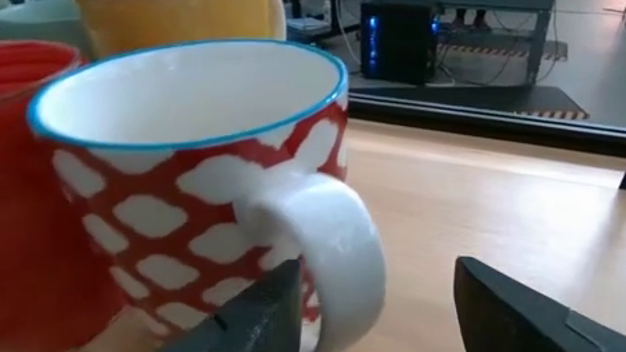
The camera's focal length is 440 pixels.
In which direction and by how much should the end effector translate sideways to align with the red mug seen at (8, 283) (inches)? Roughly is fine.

5 inches to the left to line up with the red mug seen at (8, 283).

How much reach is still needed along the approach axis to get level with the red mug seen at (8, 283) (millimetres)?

Approx. 25 millimetres.

